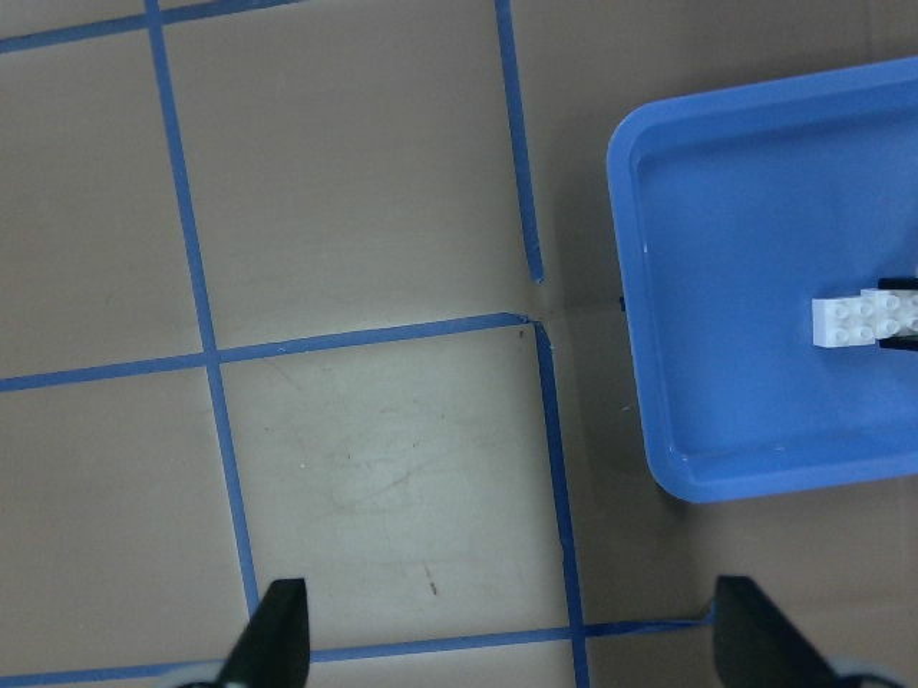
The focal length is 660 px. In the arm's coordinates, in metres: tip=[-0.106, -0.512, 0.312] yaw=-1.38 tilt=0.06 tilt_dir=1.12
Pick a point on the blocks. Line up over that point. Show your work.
Blocks: at (864, 318)
Spot straight below the gripper: (504, 392)
Gap right in the picture ≈ 0.236 m
Gap up in the picture ≈ 0.048 m
Picture right, in the arm's axes = (cos(yaw), sin(yaw)) = (cos(-1.38), sin(-1.38)) = (0.190, -0.982)
Picture up, in the arm's axes = (-sin(yaw), cos(yaw)) = (0.982, 0.190)
Move = gap right × picture right + gap up × picture up = 0.236 × (0.190, -0.982) + 0.048 × (0.982, 0.190) = (0.092, -0.223) m
New position = tip + move = (-0.106, -0.512) + (0.092, -0.223) = (-0.014, -0.735) m
Length of the move = √(0.092² + (-0.223)²) = 0.241 m
Lined up before moving (within 0.02 m)? 0.241 ≥ 0.02, so no
